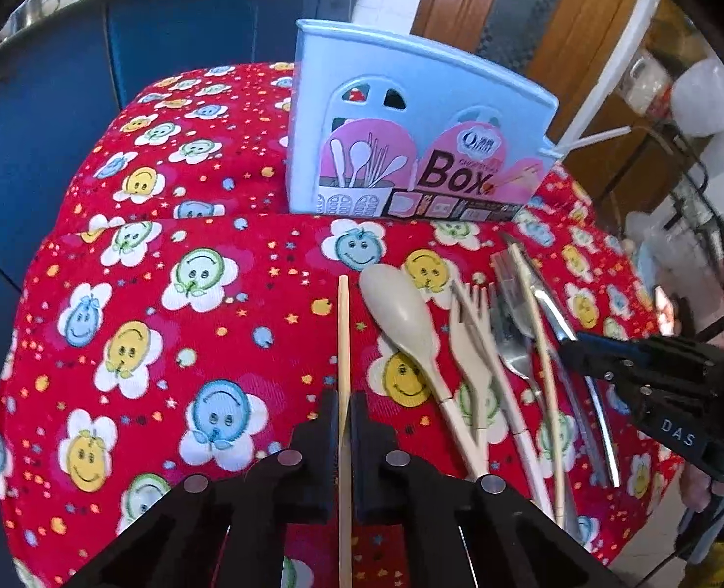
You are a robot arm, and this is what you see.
Depth to the spot at pixel 457,331, please. Report lengths in m. A rough figure will do.
Answer:
0.15m.
Depth to the spot at pixel 236,367, please. Report lengths in m. A rough figure will do.
Answer:
0.12m.
Depth to the spot at pixel 341,226, please. Report lengths in m. A rough figure will do.
Answer:
0.17m.
Depth to the spot at pixel 266,431, please. Report lengths in m. A rough figure will do.
Answer:
0.11m.
Depth to the spot at pixel 169,341, please. Report lengths in m. A rough figure will do.
Answer:
0.12m.
Depth to the spot at pixel 393,574, please. Report lengths in m. A rough figure will do.
Answer:
0.08m.
what depth is the spot at pixel 459,469 at
Report lengths in m. A rough figure will do.
Answer:
0.11m.
In the actual world, the spot at pixel 341,226 is how far from the spot at pixel 169,341? Report lengths in m. A rough figure will do.
Answer:
0.11m.
